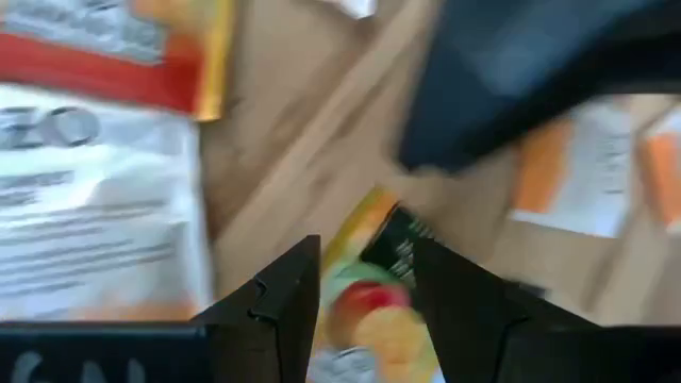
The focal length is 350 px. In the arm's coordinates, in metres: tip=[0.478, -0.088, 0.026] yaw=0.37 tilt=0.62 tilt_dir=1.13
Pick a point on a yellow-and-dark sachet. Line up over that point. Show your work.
Yellow-and-dark sachet: at (375, 293)
Where the gripper would land: (357, 251)
Gap right in the picture ≈ 0.005 m
Gap up in the picture ≈ -0.014 m
Picture right, in the arm's axes = (cos(yaw), sin(yaw)) = (cos(0.37), sin(0.37)) = (0.932, 0.362)
Picture up, in the arm's axes = (-sin(yaw), cos(yaw)) = (-0.362, 0.932)
Move = gap right · picture right + gap up · picture up = 0.005 · (0.932, 0.362) + (-0.014) · (-0.362, 0.932) = (0.010, -0.011) m
New position = tip + move = (0.478, -0.088) + (0.010, -0.011) = (0.488, -0.099) m
Distance to move = √(0.010² + (-0.011)²) = 0.015 m
Lined up to begin with (within 0.02 m)? 0.015 < 0.02, so yes
